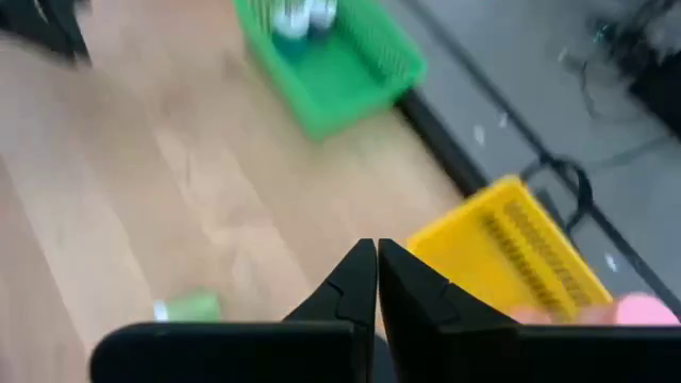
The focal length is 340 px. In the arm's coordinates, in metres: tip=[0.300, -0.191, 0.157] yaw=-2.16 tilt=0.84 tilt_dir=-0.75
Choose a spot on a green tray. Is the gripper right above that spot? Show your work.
Green tray: at (324, 53)
Going straight down, the gripper lands at: (317, 316)
Error right in the image ≈ -0.004 m
Error up in the image ≈ 0.247 m
Image right, in the arm's axes = (cos(yaw), sin(yaw)) = (cos(-2.16), sin(-2.16)) = (-0.556, -0.831)
Image up, in the arm's axes = (-sin(yaw), cos(yaw)) = (0.831, -0.556)
Move = error right × image right + error up × image up = -0.004 × (-0.556, -0.831) + 0.247 × (0.831, -0.556) = (0.207, -0.134) m
Target = tip + move = (0.300, -0.191) + (0.207, -0.134) = (0.507, -0.325) m
Distance to move = √(0.207² + (-0.134)²) = 0.247 m
Lined up (within 0.02 m)? 0.247 ≥ 0.02, so no
